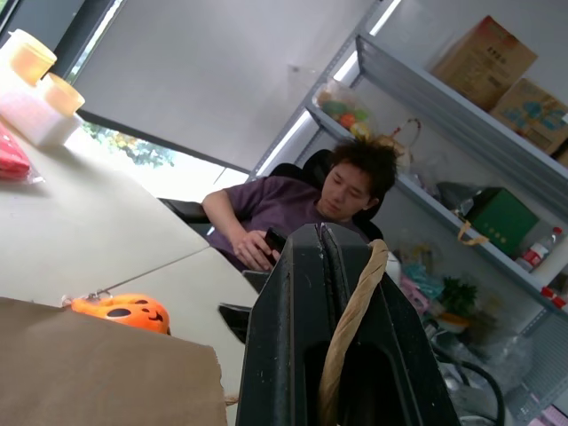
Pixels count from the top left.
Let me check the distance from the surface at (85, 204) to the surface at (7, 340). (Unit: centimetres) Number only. 33.9
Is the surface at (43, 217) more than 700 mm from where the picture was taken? no
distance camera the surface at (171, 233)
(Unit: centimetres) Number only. 61.3
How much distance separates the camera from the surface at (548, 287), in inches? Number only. 55.0
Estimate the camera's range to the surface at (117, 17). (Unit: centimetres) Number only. 87.8
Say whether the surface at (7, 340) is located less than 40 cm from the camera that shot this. yes
